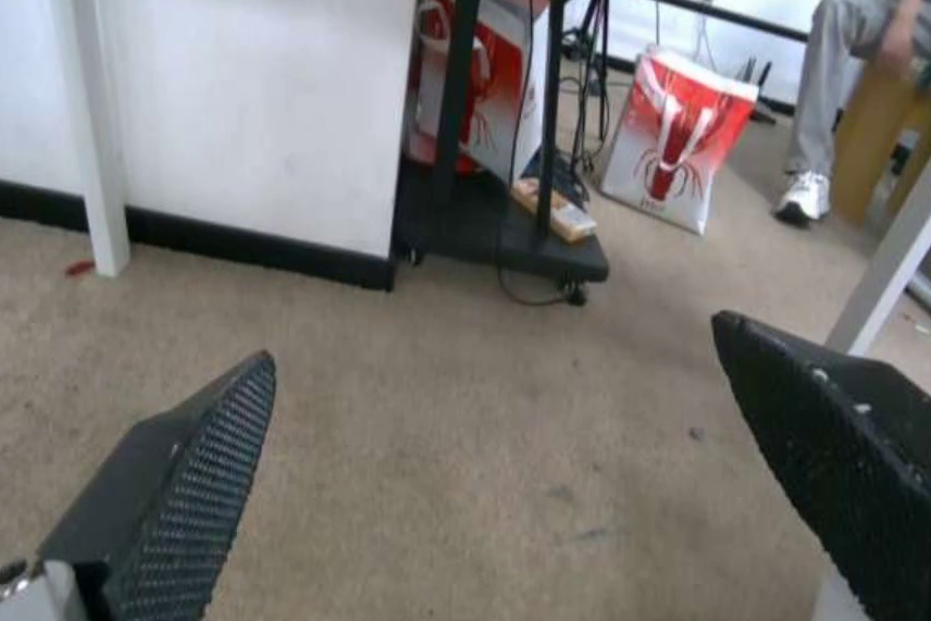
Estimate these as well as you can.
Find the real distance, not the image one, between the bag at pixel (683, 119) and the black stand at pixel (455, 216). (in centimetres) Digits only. 70.2
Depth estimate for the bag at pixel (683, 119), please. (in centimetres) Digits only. 133.8
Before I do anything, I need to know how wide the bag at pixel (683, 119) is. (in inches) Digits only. 10.7
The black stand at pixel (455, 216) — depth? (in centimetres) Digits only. 103.2
